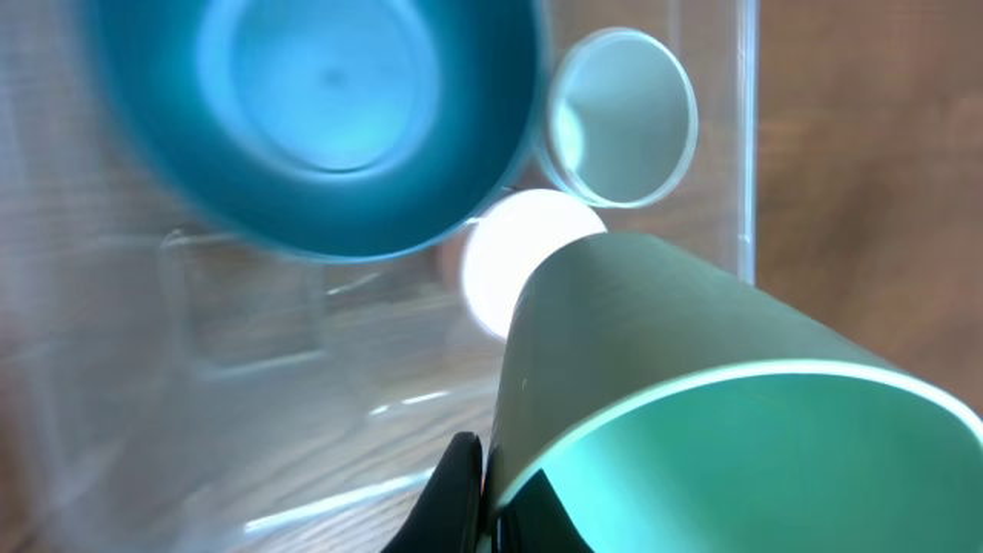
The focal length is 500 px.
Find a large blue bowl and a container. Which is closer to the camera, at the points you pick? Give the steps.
Large blue bowl: at (329, 115), depth: about 25.0 cm
Container: at (251, 384), depth: about 27.6 cm
Compare the depths: 25.0 < 27.6
Closer to the camera: large blue bowl
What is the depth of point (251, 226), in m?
0.19
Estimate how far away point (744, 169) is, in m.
0.40
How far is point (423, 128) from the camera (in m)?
0.26
